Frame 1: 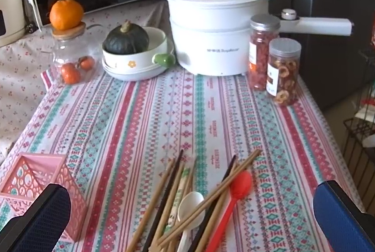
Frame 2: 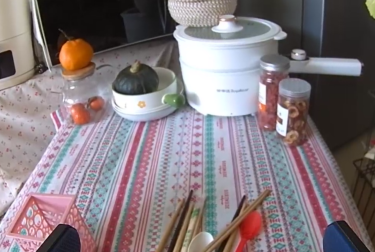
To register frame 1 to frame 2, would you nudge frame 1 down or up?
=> Down.
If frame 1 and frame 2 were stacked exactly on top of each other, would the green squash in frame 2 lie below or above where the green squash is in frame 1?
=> Below.
